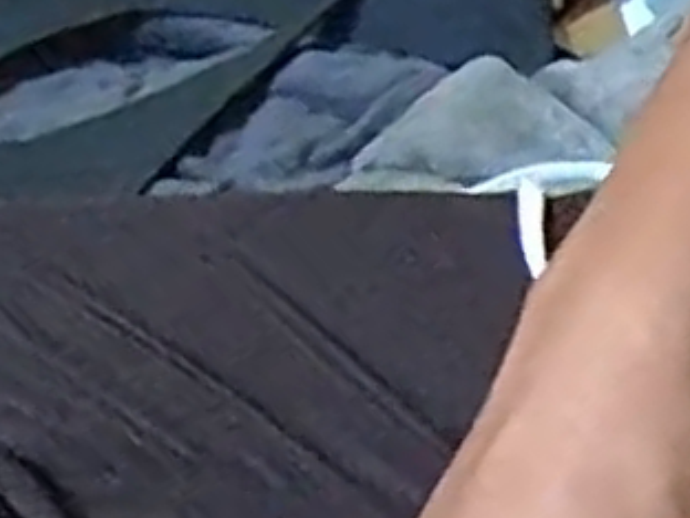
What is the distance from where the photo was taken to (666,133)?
0.319 m

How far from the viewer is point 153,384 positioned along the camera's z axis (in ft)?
1.276

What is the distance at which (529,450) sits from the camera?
0.276 m

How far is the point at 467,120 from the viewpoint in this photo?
56.7 centimetres

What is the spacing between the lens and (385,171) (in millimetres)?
576

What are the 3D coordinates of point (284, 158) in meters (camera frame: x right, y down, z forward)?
(-0.025, -0.045, 0.633)

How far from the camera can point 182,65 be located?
0.695 metres

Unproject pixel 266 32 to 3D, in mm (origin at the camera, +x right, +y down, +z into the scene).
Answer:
(-35, -107, 678)

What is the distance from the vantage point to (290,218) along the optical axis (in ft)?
1.462

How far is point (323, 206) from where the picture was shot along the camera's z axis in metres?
0.446

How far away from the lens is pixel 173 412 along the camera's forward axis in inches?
15.10

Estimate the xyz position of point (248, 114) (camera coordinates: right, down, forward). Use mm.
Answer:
(-42, -66, 657)
